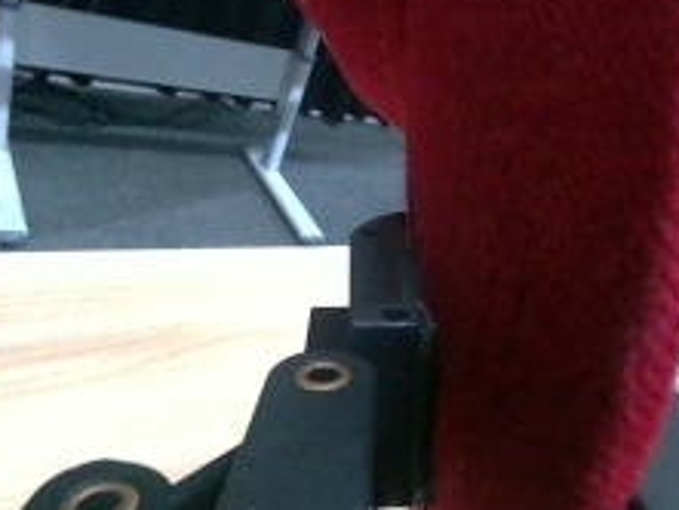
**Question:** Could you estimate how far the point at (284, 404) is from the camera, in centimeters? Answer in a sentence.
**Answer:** Its depth is about 6.9 cm.

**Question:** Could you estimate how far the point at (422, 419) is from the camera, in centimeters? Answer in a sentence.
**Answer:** Its depth is about 8.5 cm.

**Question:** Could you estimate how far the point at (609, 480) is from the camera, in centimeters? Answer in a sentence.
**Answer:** Its depth is about 6.0 cm.

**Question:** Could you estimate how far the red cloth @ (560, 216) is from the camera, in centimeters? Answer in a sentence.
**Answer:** Its depth is about 5.8 cm.

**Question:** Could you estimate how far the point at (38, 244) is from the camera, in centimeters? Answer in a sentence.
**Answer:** Its depth is about 142.4 cm.

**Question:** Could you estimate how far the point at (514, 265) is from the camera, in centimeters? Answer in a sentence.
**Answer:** Its depth is about 6.4 cm.

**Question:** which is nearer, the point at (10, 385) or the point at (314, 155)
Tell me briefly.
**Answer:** The point at (10, 385), I think.

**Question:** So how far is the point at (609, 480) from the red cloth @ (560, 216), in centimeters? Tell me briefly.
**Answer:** Just about 2.5 cm.

